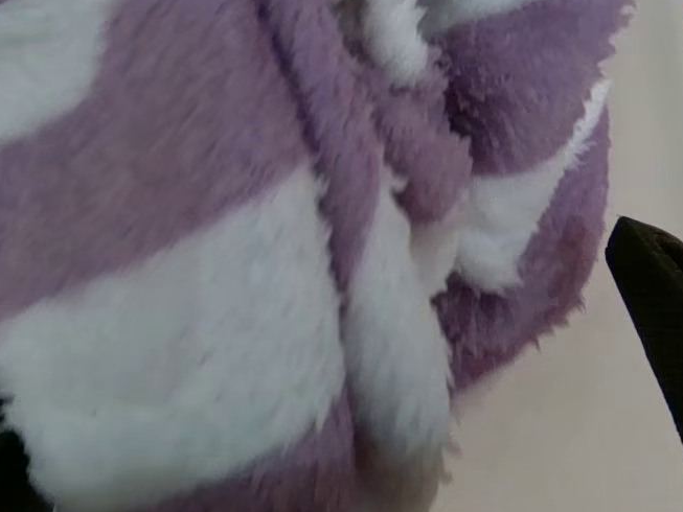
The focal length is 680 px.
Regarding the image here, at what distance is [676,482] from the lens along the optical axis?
179 mm

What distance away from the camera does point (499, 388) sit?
0.532ft

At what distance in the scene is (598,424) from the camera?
0.170m

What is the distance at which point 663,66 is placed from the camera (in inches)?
6.54

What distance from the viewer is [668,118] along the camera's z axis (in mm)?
166

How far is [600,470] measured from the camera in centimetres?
17.3

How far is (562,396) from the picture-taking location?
16.6 cm
